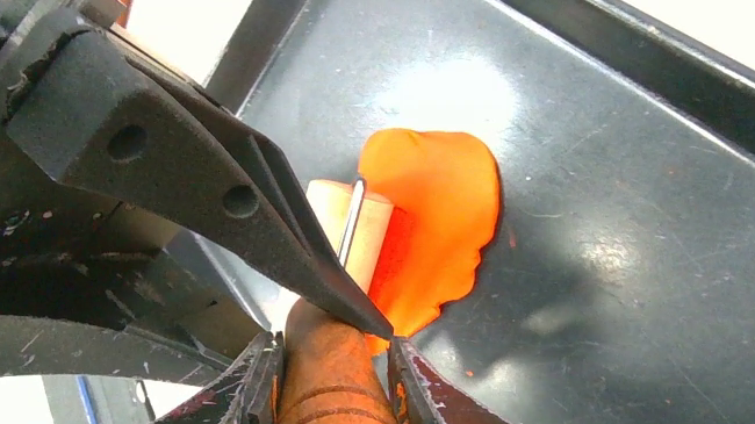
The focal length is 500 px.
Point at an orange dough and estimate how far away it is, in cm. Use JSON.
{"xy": [430, 171], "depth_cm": 23.6}
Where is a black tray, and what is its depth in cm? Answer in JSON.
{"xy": [645, 329], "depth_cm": 18.6}
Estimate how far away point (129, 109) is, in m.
0.079
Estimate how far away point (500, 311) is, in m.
0.218
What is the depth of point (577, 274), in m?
0.201
